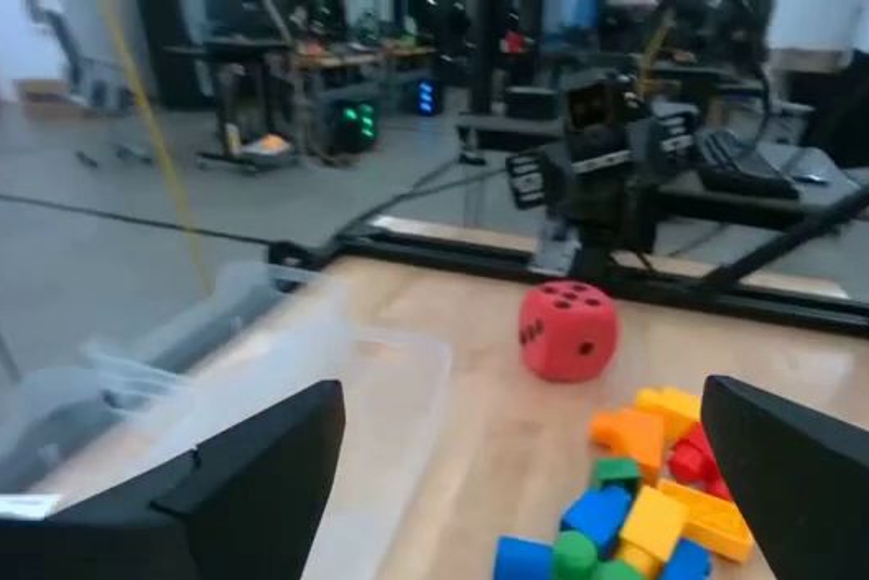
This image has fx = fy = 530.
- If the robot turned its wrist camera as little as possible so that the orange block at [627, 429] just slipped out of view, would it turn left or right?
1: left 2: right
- 1
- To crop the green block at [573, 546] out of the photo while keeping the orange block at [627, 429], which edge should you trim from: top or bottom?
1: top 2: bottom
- 2
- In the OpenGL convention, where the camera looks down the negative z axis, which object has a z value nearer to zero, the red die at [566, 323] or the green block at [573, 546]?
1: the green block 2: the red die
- 1
